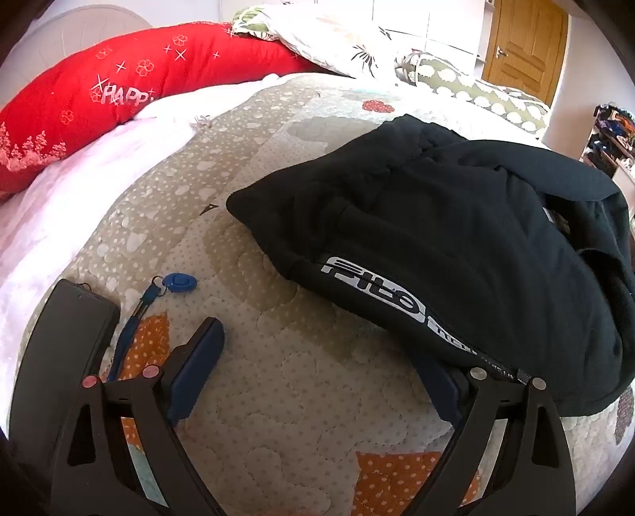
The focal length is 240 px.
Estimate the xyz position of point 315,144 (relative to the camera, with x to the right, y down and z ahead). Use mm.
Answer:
(1, -111, 218)

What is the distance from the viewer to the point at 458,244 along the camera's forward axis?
4.75 inches

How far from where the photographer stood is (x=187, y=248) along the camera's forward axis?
0.448 feet

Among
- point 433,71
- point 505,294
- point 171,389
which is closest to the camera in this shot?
point 171,389

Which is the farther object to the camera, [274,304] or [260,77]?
[260,77]

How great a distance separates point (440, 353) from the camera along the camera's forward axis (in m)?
0.07

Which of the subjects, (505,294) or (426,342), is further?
(505,294)

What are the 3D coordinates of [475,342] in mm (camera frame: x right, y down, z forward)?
(75, 38, 91)

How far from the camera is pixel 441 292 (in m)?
0.10

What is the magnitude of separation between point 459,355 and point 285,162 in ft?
0.61

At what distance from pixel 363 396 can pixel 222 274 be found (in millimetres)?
93

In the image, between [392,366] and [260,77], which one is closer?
[392,366]

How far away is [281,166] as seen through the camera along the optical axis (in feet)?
0.63

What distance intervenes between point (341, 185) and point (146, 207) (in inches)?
5.98

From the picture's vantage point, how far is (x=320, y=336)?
0.351 ft

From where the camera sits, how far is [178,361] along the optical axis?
7.4cm

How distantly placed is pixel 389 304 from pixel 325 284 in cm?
2.3

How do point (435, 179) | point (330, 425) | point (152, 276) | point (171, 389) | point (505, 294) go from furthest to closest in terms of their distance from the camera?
point (435, 179) > point (152, 276) > point (505, 294) > point (330, 425) > point (171, 389)

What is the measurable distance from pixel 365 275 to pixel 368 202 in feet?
0.23

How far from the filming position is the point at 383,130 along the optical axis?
0.589 feet

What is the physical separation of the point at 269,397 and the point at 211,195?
0.14 meters

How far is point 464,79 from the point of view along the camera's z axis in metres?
0.37

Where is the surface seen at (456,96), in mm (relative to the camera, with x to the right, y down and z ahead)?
(332, -380, 405)
